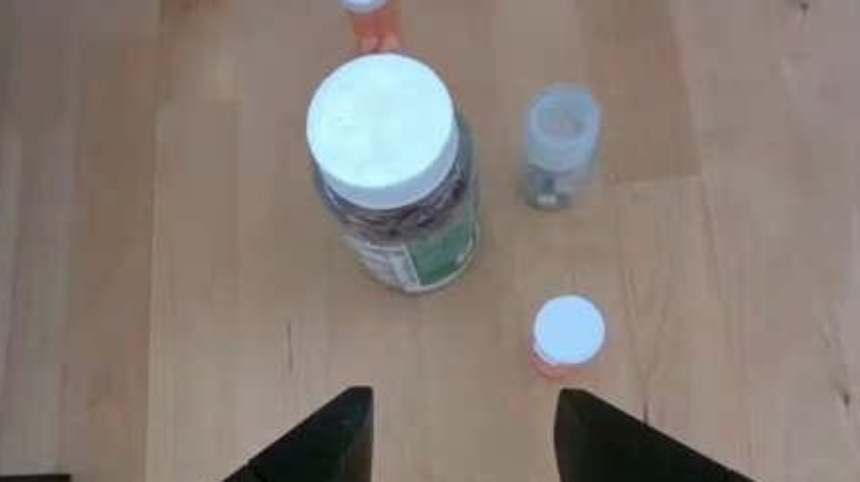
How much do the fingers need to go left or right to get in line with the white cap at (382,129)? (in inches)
Left: 0.7 in.
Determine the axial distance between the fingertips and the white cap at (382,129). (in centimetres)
About 12.2 cm.
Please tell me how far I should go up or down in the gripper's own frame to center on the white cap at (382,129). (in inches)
Up: 1.6 in.
